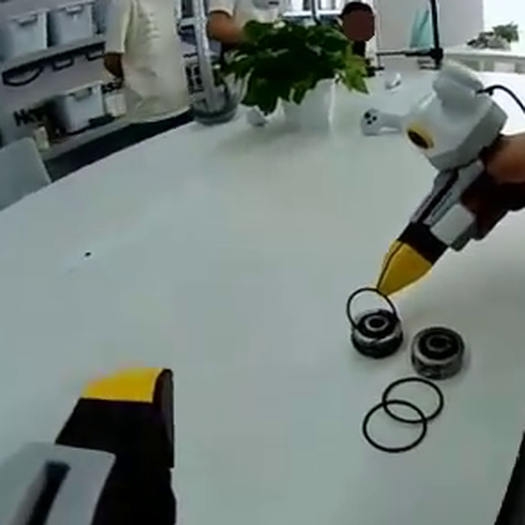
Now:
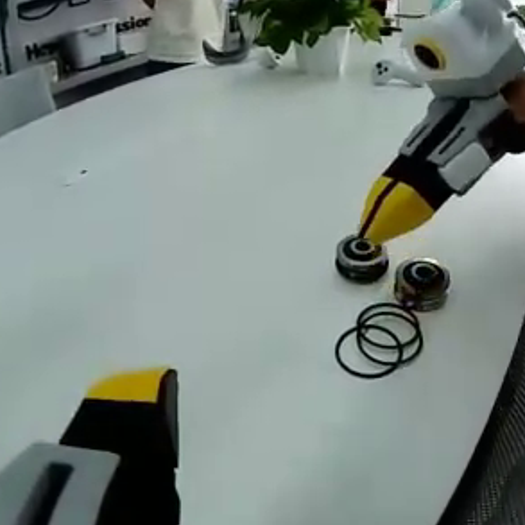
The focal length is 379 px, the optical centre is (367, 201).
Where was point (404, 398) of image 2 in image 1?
[432, 464]
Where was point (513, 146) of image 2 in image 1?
[508, 204]
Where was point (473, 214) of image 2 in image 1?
[479, 268]
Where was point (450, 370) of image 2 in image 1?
[473, 431]
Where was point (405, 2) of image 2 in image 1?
[385, 39]
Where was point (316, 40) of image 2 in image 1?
[302, 95]
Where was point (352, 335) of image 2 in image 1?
[377, 412]
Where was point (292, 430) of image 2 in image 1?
[332, 506]
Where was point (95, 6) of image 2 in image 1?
[79, 69]
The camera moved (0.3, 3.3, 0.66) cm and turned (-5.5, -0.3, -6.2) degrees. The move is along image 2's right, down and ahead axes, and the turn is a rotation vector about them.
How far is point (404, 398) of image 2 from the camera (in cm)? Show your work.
In image 1: (432, 464)
Lens distortion: too large to triangulate
Depth by eye ≈ 20.5 cm
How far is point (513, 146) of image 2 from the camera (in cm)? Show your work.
In image 1: (508, 204)
Lens distortion: too large to triangulate
Depth by eye ≈ 28.1 cm
